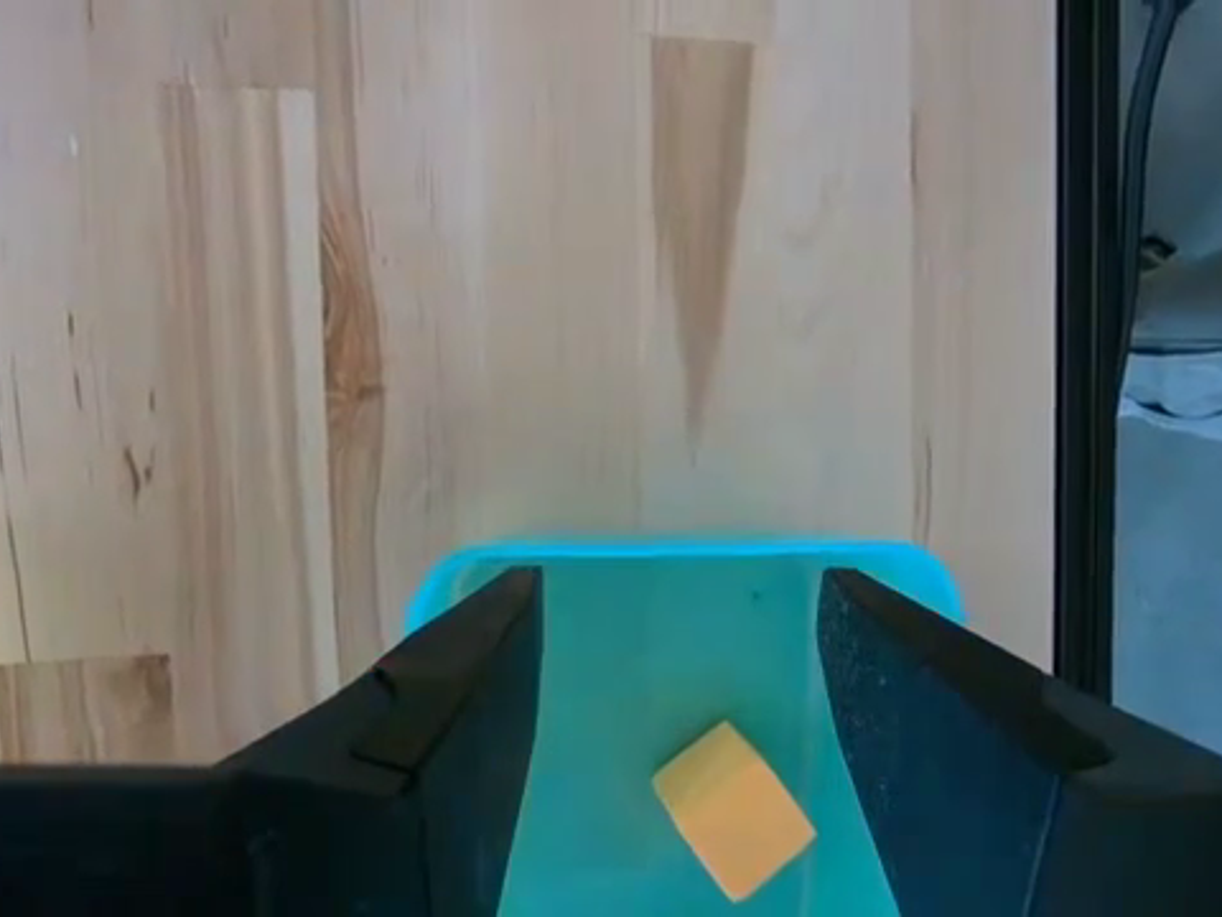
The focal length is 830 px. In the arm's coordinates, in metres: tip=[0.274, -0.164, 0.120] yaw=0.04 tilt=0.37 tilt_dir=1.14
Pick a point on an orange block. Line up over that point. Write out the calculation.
Orange block: pixel (729, 803)
Where the gripper would land: (576, 522)
Gap right in the image ≈ 0.040 m
Gap up in the image ≈ -0.077 m
Image right, in the arm's axes = (cos(yaw), sin(yaw)) = (cos(0.04), sin(0.04)) = (0.999, 0.040)
Image up, in the arm's axes = (-sin(yaw), cos(yaw)) = (-0.040, 0.999)
Move = gap right × image right + gap up × image up = 0.040 × (0.999, 0.040) + (-0.077) × (-0.040, 0.999) = (0.043, -0.075) m
Goal = tip + move = (0.274, -0.164) + (0.043, -0.075) = (0.317, -0.239) m
Length of the move = √(0.043² + (-0.075)²) = 0.086 m
Lined up before the move (within 0.02 m)? 0.086 ≥ 0.02, so no
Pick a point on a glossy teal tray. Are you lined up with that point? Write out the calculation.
Glossy teal tray: pixel (678, 615)
Where the gripper would land: (576, 522)
Gap right in the image ≈ 0.032 m
Gap up in the image ≈ -0.028 m
Image right, in the arm's axes = (cos(yaw), sin(yaw)) = (cos(0.04), sin(0.04)) = (0.999, 0.040)
Image up, in the arm's axes = (-sin(yaw), cos(yaw)) = (-0.040, 0.999)
Move = gap right × image right + gap up × image up = 0.032 × (0.999, 0.040) + (-0.028) × (-0.040, 0.999) = (0.033, -0.027) m
Goal = tip + move = (0.274, -0.164) + (0.033, -0.027) = (0.307, -0.191) m
Length of the move = √(0.033² + (-0.027)²) = 0.043 m
Lined up (within 0.02 m)? 0.043 ≥ 0.02, so no
